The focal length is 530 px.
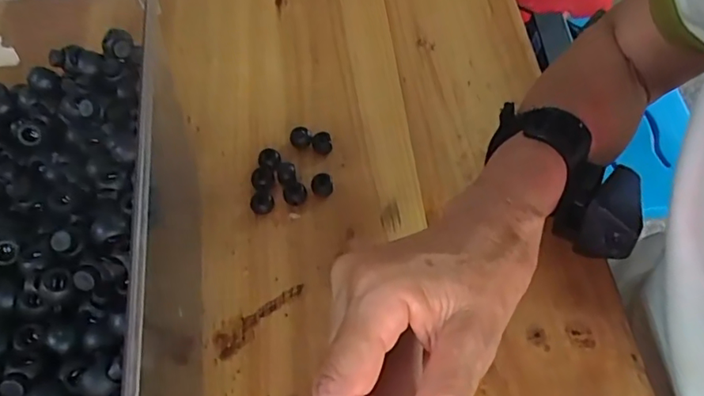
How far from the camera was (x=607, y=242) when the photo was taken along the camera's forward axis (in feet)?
0.927

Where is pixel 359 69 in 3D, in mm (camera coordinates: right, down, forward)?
(6, -102, 423)

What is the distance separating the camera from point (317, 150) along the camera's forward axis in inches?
15.04

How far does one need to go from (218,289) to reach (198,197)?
0.069 meters

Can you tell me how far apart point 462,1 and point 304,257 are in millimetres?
273

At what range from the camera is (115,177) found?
0.240m

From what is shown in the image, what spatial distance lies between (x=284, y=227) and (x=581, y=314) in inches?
7.62

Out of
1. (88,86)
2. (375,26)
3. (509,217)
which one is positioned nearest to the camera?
(509,217)

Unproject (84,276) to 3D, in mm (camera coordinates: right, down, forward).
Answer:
(-108, 32, 211)

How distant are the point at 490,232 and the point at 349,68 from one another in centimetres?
23.7

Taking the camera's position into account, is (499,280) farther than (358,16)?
No

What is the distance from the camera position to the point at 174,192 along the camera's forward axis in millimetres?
360

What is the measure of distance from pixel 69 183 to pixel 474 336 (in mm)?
199

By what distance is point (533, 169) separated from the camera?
272 millimetres

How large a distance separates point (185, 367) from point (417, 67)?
27.8 cm

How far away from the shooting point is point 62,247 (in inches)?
8.56

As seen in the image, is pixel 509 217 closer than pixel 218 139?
Yes

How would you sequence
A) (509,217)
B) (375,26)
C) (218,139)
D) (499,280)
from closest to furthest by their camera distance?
(499,280), (509,217), (218,139), (375,26)

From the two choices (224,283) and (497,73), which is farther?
(497,73)

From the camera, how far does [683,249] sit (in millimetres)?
276

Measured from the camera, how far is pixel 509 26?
1.453 feet

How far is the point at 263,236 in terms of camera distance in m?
0.353

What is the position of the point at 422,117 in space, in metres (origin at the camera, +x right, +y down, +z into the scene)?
(0.053, -0.061, 0.403)
